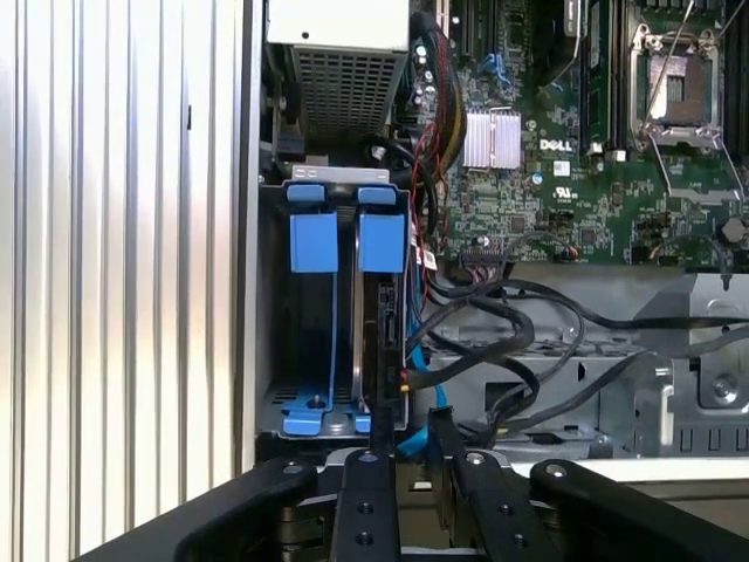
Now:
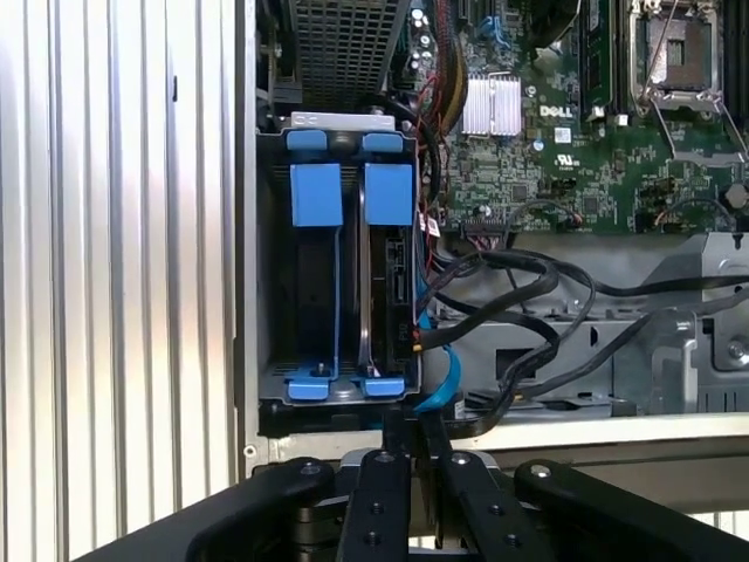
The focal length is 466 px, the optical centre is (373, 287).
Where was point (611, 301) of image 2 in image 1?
[605, 331]
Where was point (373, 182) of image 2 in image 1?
[368, 231]
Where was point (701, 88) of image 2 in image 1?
[700, 123]
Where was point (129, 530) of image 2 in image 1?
hidden
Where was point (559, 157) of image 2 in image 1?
[558, 190]
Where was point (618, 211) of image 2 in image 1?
[615, 243]
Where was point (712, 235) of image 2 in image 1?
[700, 276]
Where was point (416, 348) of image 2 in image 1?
[403, 388]
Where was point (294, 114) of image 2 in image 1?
[295, 167]
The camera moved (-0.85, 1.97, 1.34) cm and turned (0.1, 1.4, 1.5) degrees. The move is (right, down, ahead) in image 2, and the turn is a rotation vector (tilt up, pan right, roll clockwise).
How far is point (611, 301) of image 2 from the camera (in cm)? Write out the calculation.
Match in image 1: (605, 331)
Lens distortion: small
With the camera's turn undone = (605, 331) rotated by (-0.1, -1.4, -1.5) degrees = (592, 325)
Parallax in y = 325 − 301 = 24 px
Pixels from centre = 325 − 287 = 38 px
Depth = (focal length × move down − pixels from centre × move ahead) ÷ parallax = (466 × 1.97 − 38 × 1.34) ÷ 24 = (918.02 − 50.92) ÷ 24 = 867.1 ÷ 24 = 36.1 cm
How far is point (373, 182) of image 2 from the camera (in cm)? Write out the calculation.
Match in image 1: (368, 231)
Lens distortion: small
With the camera's turn undone = (368, 231) rotated by (-0.1, -1.4, -1.5) degrees = (355, 232)
Parallax in y = 232 − 182 = 50 px
Pixels from centre = 232 − 287 = -55 px
Depth = (focal length × move down − pixels from centre × move ahead) ÷ parallax = (466 × 1.97 − (-55) × 1.34) ÷ 50 = (918.02 − (-73.7)) ÷ 50 = 991.72 ÷ 50 = 19.8 cm
